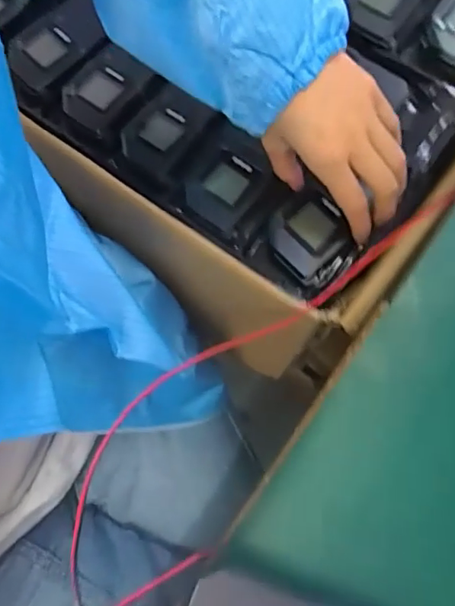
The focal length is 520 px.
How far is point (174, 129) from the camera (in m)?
0.43
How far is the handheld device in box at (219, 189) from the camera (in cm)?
41.6
